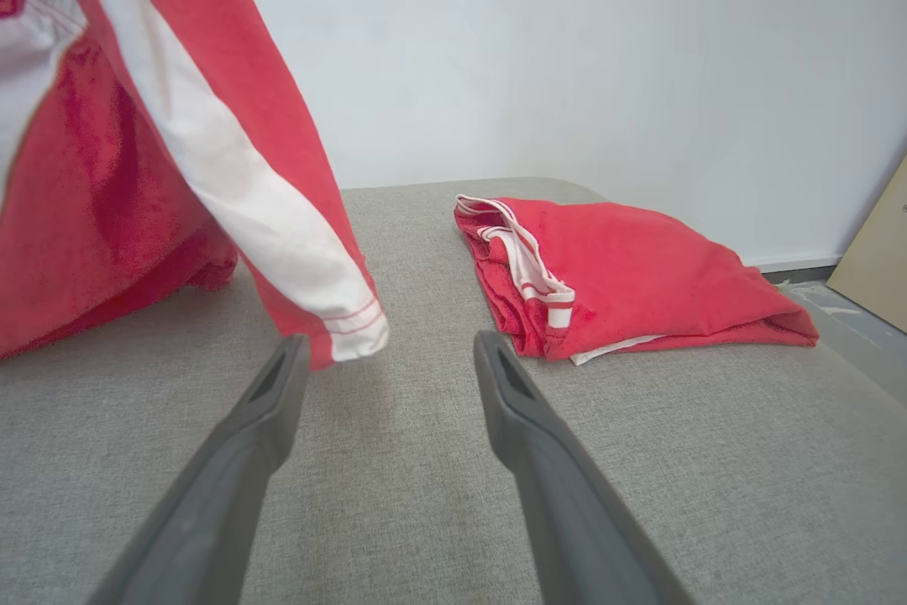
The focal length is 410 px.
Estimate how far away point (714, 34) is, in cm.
58.6
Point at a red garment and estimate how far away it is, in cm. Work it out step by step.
Position in the image: (605, 280)
Opposite edges: (478, 277), (778, 291)
Size in pixels = √((778 − 478)² + (291 − 277)²) = 300 px
Physical size ≈ 18.8 cm
Depth = focal length × physical size ÷ size in pixels = 410 × 18.8 ÷ 300 = 25.7 cm
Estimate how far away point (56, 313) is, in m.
0.201
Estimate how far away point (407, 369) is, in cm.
22.7
